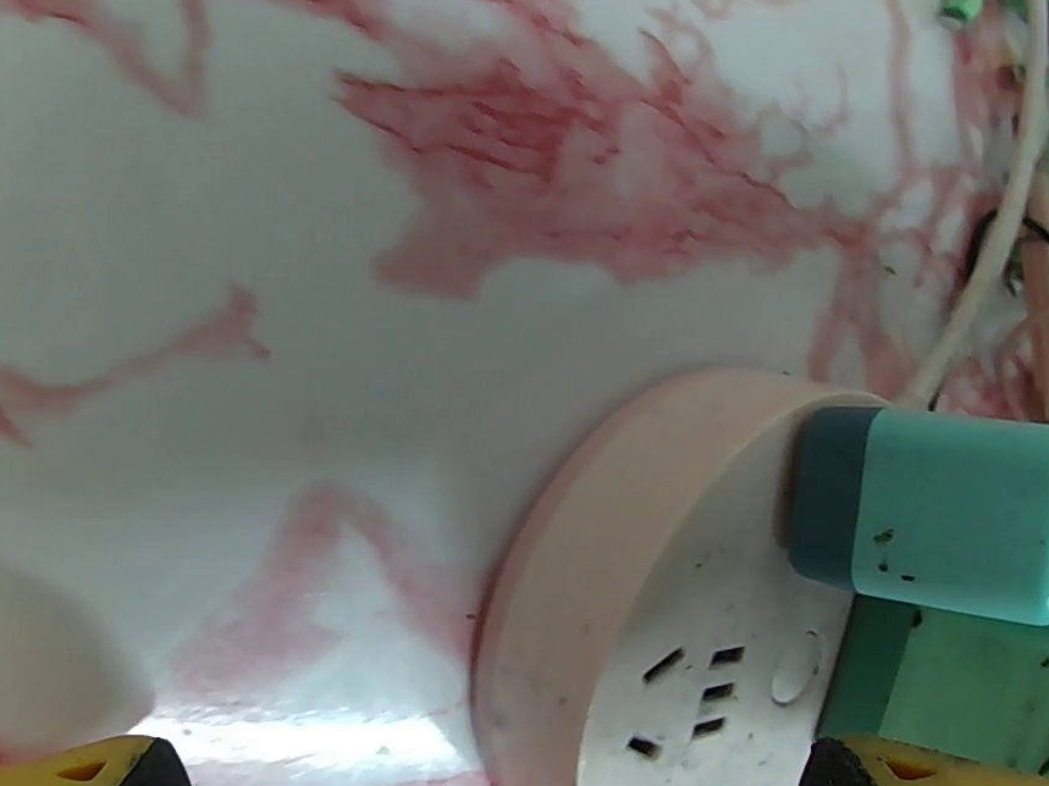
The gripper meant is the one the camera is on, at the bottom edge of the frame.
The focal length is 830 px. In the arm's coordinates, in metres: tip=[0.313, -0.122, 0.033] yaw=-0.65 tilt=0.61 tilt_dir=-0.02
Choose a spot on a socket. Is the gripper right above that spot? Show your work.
Socket: at (671, 719)
Where the gripper would land: (345, 666)
Gap right in the image ≈ 0.039 m
Gap up in the image ≈ -0.008 m
Image right, in the arm's axes = (cos(yaw), sin(yaw)) = (cos(-0.65), sin(-0.65)) = (0.796, -0.605)
Image up, in the arm's axes = (-sin(yaw), cos(yaw)) = (0.605, 0.796)
Move = gap right × image right + gap up × image up = 0.039 × (0.796, -0.605) + (-0.008) × (0.605, 0.796) = (0.026, -0.030) m
Target = tip + move = (0.313, -0.122) + (0.026, -0.030) = (0.339, -0.152) m
Distance to move = √(0.026² + (-0.030)²) = 0.040 m
Lined up (within 0.02 m)? 0.040 ≥ 0.02, so no
